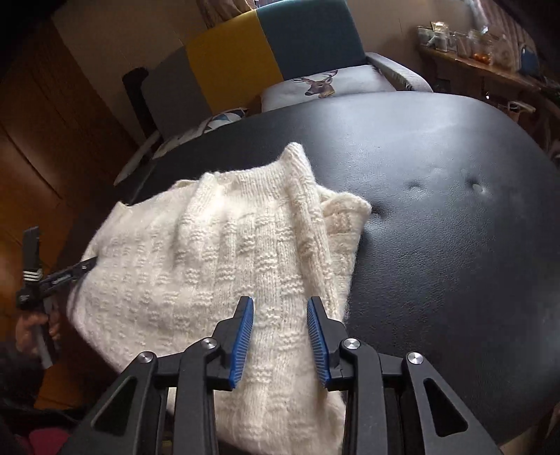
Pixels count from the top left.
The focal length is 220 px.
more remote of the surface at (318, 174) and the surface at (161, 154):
the surface at (161, 154)
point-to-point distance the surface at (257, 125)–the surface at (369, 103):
8.8 inches
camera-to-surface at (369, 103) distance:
12.1 inches
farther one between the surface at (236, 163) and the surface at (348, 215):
the surface at (236, 163)
